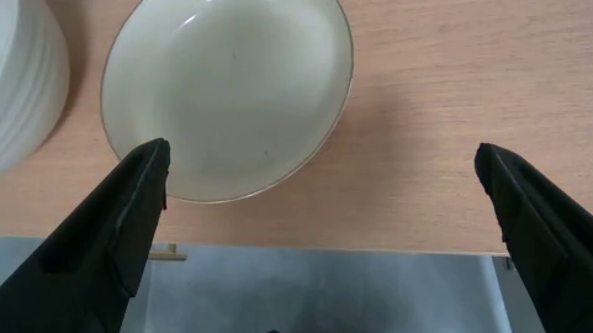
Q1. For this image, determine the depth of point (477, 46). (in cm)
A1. 21.9 cm.

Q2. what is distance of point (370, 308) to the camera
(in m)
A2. 0.857 m.

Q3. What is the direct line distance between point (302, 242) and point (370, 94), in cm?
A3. 8.9 cm.

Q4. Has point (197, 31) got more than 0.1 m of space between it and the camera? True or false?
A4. True.

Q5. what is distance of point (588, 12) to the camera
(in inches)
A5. 8.3 in.

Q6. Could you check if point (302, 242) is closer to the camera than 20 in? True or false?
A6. True.

